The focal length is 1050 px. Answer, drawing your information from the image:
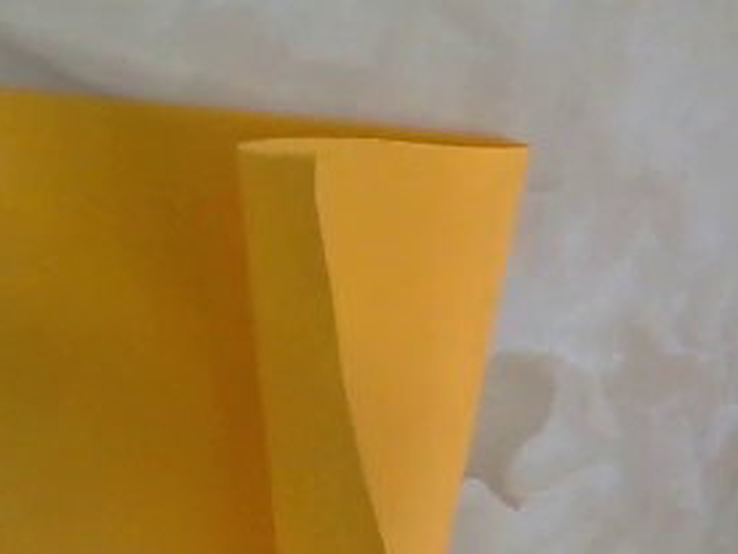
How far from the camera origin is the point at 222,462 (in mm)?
138

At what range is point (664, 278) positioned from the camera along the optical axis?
20.6 cm

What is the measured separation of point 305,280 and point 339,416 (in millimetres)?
16

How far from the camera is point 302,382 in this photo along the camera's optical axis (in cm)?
12.2

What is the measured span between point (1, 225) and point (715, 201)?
0.15m

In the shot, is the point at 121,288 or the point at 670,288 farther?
the point at 670,288

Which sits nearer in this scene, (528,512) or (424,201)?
(424,201)

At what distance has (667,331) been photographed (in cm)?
21.2

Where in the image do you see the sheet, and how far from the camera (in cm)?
(25,454), 12.0 cm

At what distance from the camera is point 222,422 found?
0.448 ft

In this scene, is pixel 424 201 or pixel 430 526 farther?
pixel 430 526

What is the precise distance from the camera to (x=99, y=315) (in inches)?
4.81

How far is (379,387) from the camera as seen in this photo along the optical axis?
0.15m

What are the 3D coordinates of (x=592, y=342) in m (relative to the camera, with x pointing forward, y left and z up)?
(0.194, -0.042, -0.012)

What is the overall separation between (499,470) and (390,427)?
35 mm

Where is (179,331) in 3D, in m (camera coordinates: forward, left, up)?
(0.129, 0.022, -0.007)

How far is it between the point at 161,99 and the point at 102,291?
0.02 meters

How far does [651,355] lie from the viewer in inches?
8.28
